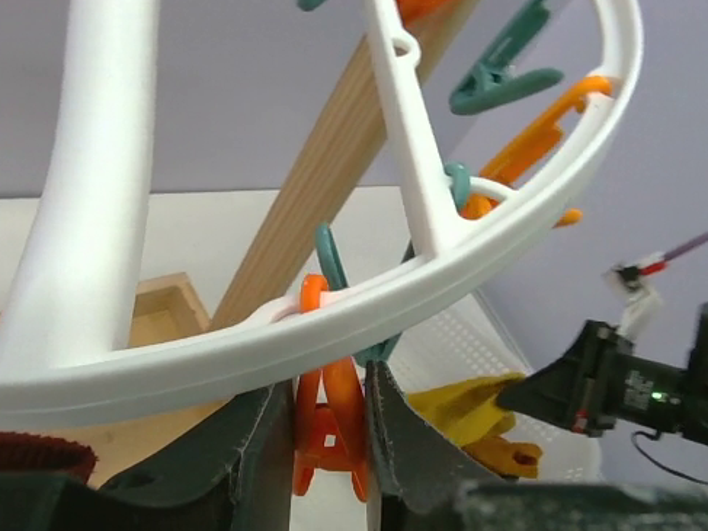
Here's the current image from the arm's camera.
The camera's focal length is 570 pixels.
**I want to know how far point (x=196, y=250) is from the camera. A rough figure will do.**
0.72 meters

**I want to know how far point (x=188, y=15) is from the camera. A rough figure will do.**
0.56 meters

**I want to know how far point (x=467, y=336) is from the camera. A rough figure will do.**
0.74 meters

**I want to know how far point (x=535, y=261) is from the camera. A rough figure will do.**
0.88 meters

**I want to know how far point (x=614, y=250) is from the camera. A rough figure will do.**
0.79 meters

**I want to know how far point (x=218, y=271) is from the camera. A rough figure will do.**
0.72 meters

